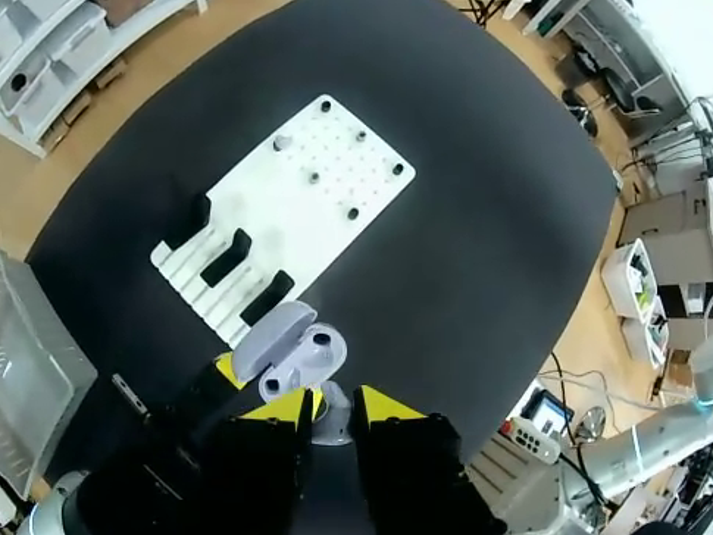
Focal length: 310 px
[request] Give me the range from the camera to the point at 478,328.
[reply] 370mm
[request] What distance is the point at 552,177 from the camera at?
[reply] 419mm
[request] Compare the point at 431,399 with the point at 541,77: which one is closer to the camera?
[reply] the point at 431,399
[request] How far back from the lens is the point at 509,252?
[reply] 388mm
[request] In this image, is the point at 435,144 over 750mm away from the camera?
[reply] no
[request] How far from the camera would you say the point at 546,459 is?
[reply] 394mm
